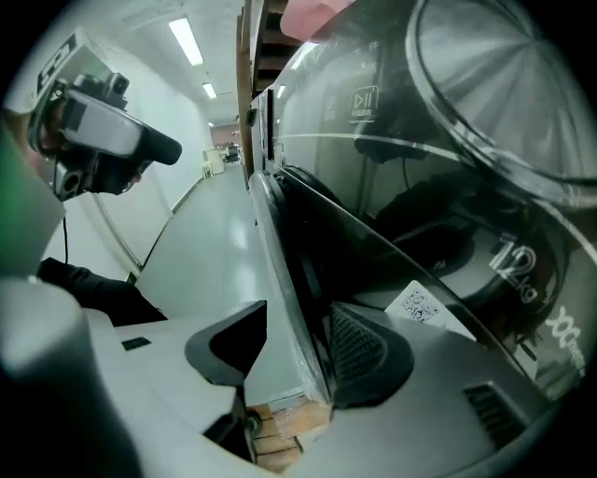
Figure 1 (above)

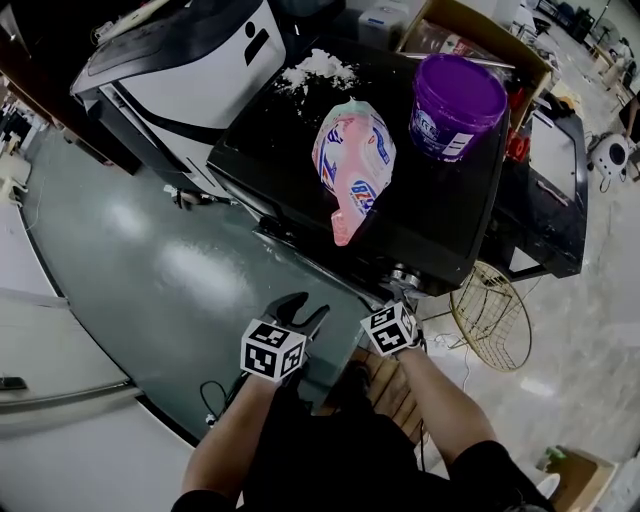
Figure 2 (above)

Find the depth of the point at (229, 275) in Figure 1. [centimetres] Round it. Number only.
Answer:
96
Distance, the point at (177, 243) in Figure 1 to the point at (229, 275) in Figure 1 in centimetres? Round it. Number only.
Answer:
80
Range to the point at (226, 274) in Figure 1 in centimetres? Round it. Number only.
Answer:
96
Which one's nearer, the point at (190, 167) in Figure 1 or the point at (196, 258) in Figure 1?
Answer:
point at (196, 258) in Figure 1
